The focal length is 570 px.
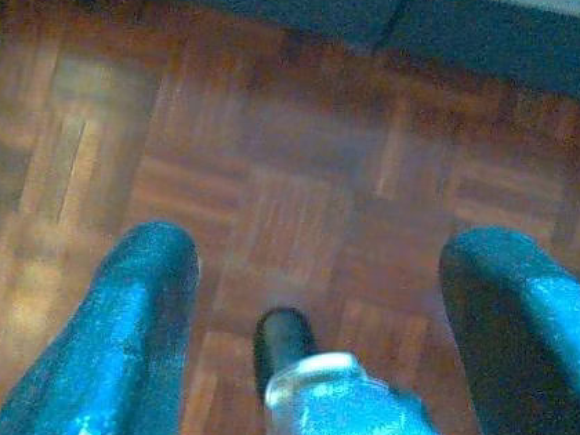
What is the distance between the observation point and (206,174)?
66.6 centimetres

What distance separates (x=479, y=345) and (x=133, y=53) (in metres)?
0.653

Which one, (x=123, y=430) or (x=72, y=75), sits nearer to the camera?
(x=123, y=430)

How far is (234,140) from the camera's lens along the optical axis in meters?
0.672

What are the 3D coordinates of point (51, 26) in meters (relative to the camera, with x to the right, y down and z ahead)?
(-0.279, -0.224, 0.664)

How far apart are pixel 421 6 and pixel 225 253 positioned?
336 millimetres

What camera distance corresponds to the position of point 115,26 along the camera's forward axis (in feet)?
2.198

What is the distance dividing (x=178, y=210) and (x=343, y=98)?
0.237 metres

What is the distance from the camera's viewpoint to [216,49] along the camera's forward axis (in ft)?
2.226

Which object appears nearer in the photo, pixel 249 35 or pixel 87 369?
pixel 87 369

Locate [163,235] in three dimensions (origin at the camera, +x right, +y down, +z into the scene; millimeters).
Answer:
(-21, 3, 95)

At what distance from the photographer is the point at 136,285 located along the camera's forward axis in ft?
0.243

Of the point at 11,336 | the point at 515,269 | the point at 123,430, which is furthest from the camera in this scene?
the point at 11,336

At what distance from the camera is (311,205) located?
26.61 inches

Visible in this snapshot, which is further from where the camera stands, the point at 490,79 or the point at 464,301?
the point at 490,79

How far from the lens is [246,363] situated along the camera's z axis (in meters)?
0.654

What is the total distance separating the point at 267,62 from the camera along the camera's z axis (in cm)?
68.2

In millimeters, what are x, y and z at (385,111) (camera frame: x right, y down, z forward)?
(116, -129, 692)

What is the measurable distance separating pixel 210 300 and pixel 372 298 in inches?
7.45

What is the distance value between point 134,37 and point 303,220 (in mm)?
294

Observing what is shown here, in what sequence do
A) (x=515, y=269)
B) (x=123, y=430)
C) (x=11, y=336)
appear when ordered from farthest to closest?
(x=11, y=336) → (x=515, y=269) → (x=123, y=430)

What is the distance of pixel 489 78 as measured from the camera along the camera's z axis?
0.705 meters

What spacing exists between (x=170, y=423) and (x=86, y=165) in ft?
2.049
